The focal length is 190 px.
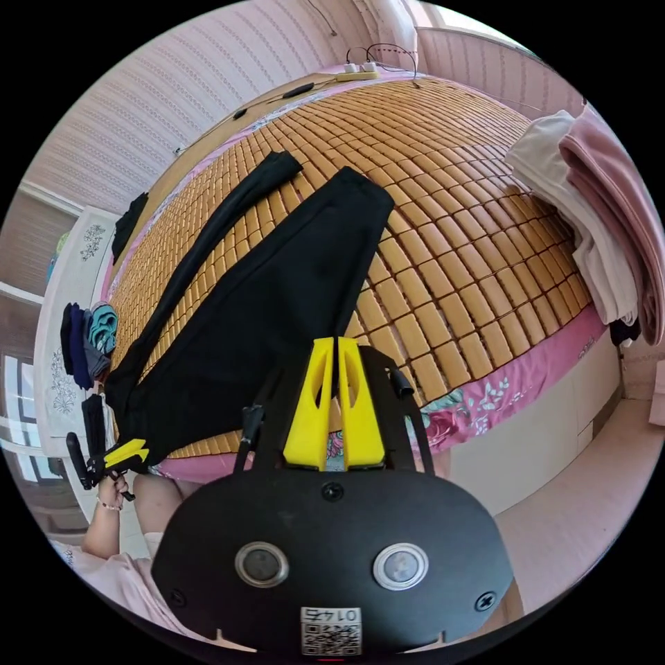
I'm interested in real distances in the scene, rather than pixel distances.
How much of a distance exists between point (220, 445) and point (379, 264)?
295 mm

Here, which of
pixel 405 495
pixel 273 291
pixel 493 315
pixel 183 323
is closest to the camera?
pixel 405 495

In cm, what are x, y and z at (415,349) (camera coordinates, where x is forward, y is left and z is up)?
(16.0, -7.1, -0.8)

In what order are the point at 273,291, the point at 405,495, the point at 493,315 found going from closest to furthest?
1. the point at 405,495
2. the point at 493,315
3. the point at 273,291

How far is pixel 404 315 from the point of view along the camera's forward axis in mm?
167

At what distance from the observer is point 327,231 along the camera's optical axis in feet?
0.654

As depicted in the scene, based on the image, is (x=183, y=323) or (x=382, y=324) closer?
(x=382, y=324)

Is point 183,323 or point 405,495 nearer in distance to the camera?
point 405,495

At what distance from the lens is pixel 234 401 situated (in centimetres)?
21.5

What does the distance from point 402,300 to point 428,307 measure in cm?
2.5

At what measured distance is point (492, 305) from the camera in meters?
0.140

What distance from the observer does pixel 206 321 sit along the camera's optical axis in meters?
0.241

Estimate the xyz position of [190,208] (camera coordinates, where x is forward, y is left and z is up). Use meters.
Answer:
(0.358, 0.373, 0.344)

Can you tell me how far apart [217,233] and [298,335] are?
237 mm

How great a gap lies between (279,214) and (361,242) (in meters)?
0.137

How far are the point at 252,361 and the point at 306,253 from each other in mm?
136

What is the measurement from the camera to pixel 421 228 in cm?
16.9

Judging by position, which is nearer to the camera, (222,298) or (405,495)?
(405,495)

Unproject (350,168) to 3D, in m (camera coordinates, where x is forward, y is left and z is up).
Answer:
(0.203, -0.023, 0.232)

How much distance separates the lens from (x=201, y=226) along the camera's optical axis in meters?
0.313

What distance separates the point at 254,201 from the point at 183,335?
245 mm

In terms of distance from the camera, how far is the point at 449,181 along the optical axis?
16.3cm

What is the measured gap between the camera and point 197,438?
9.16 inches
